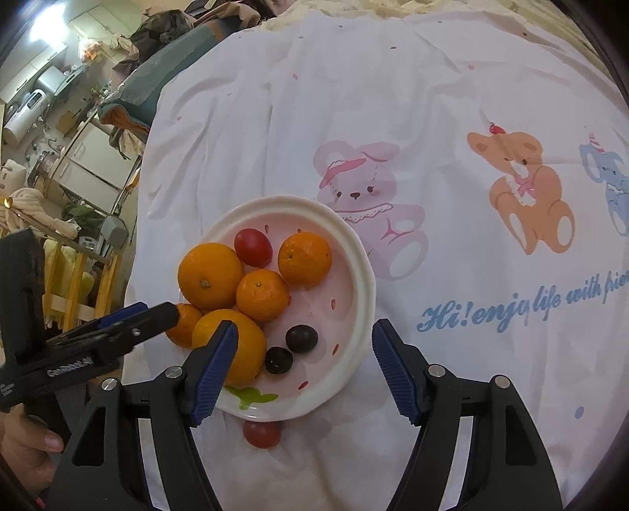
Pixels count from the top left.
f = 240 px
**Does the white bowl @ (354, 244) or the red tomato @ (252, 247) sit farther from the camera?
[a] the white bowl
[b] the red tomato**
[b] the red tomato

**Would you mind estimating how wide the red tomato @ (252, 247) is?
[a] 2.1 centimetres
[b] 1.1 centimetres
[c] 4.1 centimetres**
[c] 4.1 centimetres

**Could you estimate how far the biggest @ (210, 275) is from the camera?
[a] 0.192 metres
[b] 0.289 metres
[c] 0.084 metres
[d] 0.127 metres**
[a] 0.192 metres

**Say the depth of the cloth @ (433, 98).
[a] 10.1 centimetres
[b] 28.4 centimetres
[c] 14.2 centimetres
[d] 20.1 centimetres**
[d] 20.1 centimetres

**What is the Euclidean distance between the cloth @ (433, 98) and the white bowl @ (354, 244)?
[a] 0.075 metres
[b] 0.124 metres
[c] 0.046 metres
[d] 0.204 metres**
[d] 0.204 metres

